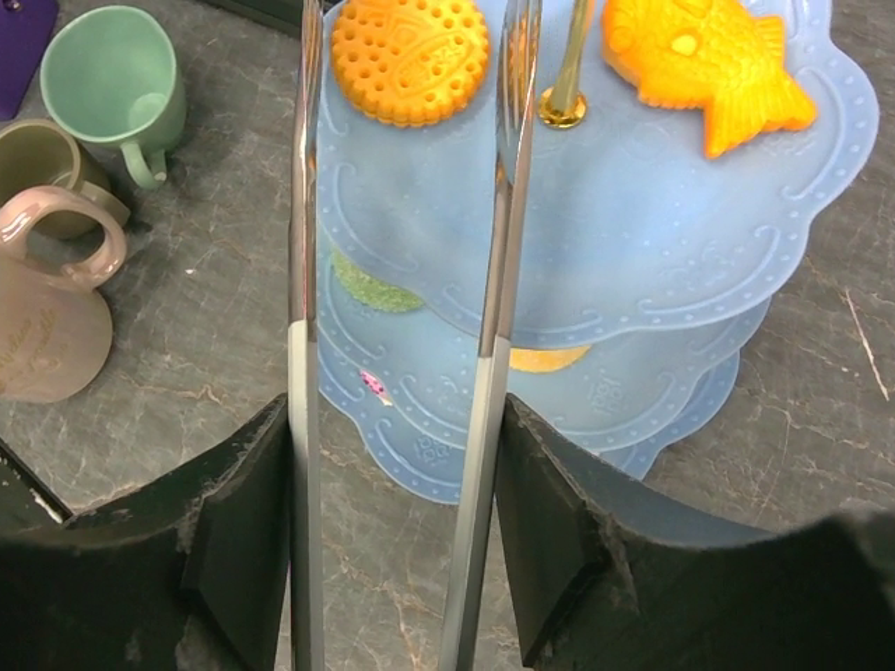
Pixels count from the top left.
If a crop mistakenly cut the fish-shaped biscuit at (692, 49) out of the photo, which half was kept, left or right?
left

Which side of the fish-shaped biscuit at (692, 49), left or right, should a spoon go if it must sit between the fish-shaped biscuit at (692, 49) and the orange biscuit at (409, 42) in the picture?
left

